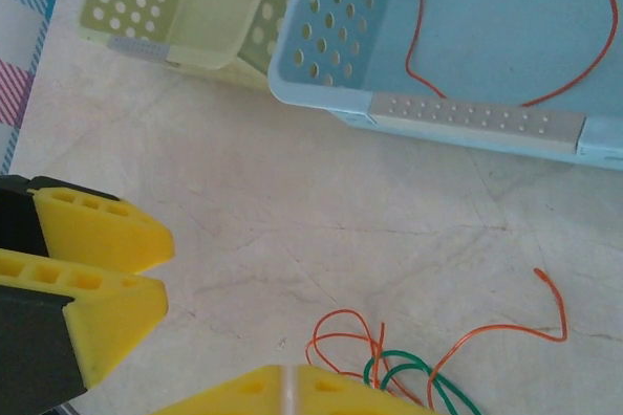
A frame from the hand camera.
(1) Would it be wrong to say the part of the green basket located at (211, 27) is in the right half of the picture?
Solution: yes
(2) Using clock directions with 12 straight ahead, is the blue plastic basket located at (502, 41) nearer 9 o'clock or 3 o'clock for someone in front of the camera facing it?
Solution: 9 o'clock
